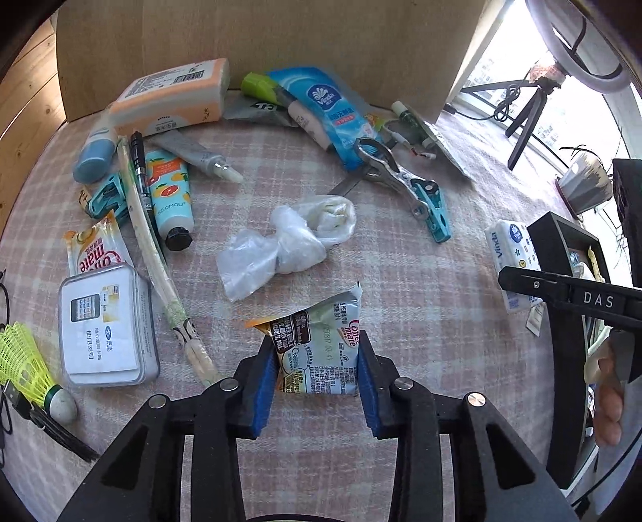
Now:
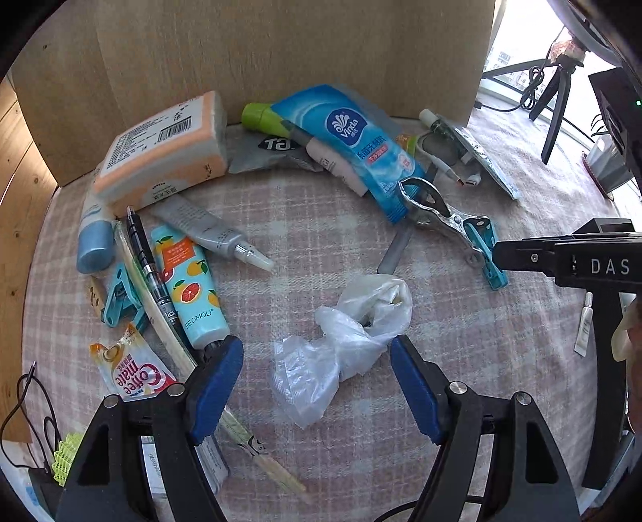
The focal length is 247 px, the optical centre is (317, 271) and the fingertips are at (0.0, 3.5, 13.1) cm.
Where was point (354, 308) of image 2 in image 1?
[303, 210]
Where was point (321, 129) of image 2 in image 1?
[302, 94]
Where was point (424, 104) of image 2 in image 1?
[398, 98]
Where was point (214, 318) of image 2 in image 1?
[184, 209]
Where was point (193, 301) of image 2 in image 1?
[170, 196]
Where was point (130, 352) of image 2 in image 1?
[102, 236]
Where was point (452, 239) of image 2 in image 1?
[399, 193]
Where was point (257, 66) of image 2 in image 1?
[263, 46]
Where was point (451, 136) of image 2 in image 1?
[416, 123]
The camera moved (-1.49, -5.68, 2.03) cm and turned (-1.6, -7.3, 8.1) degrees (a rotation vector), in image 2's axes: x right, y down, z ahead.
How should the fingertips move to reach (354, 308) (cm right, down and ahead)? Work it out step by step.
Same point in image 1: (303, 210)
Lens distortion: small
With the camera's turn undone = (303, 210) rotated by (1.6, 7.3, -8.1) degrees = (325, 203)
Shift in y = 203 − 308 = -105 px
Pixels from centre = 203 − 271 = -68 px
Depth = (focal length × move down − pixels from centre × move ahead) ÷ shift = (247 × (-5.68) − (-68) × 2.03) ÷ (-105) = (-1402.96 − (-138.04)) ÷ (-105) = -1264.92 ÷ (-105) = 12.0 cm
Right of the camera = (x − centre x) × depth ÷ focal length = (354 − 317) × 12.0 ÷ 247 = 1.8 cm
Down from the camera = (y − centre y) × depth ÷ focal length = (308 − 271) × 12.0 ÷ 247 = 1.8 cm
From the fingertips = (right, down, depth) − fingertips = (1.8, 1.8, 12.0) − (0.0, 3.5, 13.1) = (1.8, -1.7, -1.1) cm
Would closing now pinch that exact spot? no
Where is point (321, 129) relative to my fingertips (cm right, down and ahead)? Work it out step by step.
Same point in image 1: (302, 94)
Lens distortion: too large to triangulate
Depth by eye ≈ 14.8 cm
Right of the camera ≈ 0.3 cm
Down from the camera ≈ -9.7 cm
From the fingertips = (right, down, depth) − fingertips = (0.3, -9.7, 14.8) − (0.0, 3.5, 13.1) = (0.3, -13.2, 1.7) cm
Would closing now pinch that exact spot? no
